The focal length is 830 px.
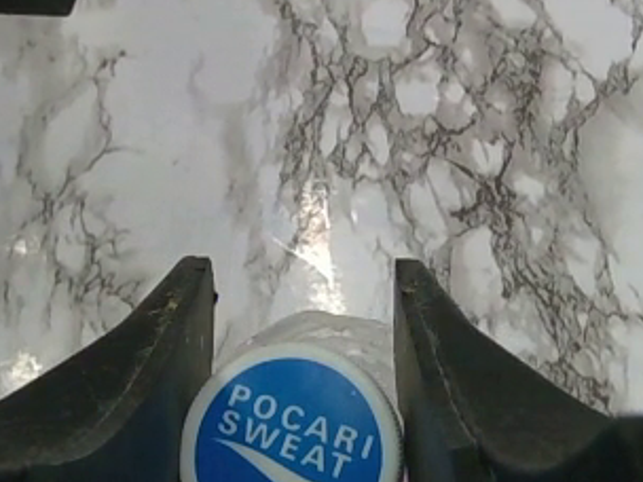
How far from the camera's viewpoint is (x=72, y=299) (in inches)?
14.26

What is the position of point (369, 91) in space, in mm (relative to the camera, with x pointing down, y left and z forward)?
(-72, -23, 397)

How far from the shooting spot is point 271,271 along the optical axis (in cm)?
36.6

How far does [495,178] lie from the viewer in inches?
15.00

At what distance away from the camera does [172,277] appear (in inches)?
5.45

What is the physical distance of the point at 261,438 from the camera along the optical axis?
11.0cm

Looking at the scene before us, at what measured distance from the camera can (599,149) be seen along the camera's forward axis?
38.6 cm

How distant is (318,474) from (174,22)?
1.120 feet

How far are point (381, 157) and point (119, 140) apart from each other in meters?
0.123

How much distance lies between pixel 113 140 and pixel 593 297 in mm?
229

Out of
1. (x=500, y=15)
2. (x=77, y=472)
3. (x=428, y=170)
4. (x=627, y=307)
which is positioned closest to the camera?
(x=77, y=472)

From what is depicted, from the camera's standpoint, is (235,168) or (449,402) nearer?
(449,402)

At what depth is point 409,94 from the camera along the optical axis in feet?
1.301

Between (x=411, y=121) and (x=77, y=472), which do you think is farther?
(x=411, y=121)

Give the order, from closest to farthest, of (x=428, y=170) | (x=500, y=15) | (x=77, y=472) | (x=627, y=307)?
(x=77, y=472) < (x=627, y=307) < (x=428, y=170) < (x=500, y=15)

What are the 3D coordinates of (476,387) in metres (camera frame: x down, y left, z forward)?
(0.015, -0.017, 0.089)

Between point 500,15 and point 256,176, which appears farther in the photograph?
point 500,15

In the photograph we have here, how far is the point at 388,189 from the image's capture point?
1.243ft

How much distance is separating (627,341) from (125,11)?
0.933 feet

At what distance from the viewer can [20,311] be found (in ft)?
1.181

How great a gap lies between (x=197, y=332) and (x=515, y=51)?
0.318m

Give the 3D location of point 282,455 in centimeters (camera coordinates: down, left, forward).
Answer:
(2.7, 0.5, 10.9)

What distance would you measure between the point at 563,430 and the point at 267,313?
287 mm
